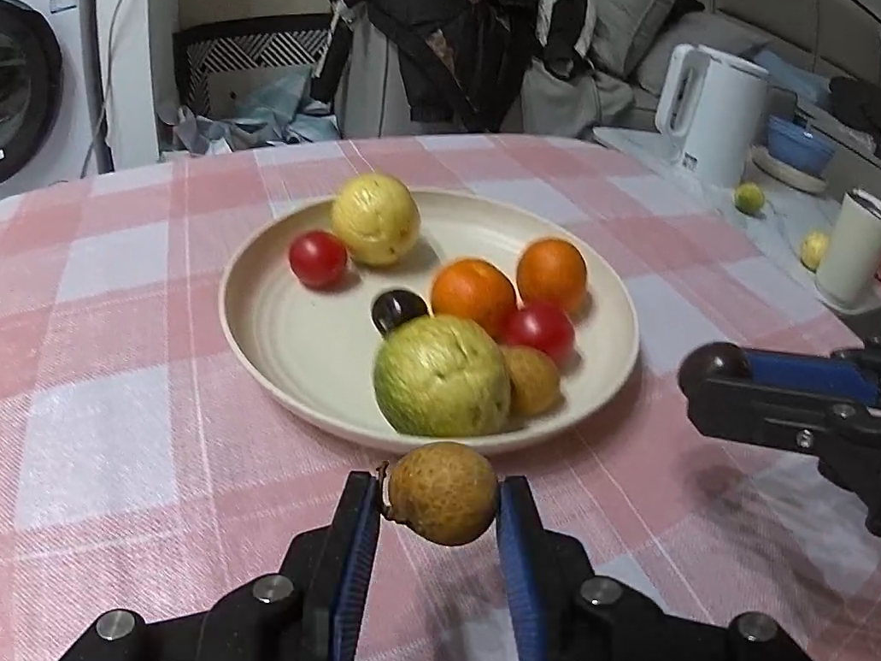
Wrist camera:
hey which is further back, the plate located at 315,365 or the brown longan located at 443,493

the plate

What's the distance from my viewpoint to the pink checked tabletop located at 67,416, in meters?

0.188 meters

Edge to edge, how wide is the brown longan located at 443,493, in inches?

1.0 inches

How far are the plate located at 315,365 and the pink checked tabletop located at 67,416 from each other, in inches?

4.6 inches

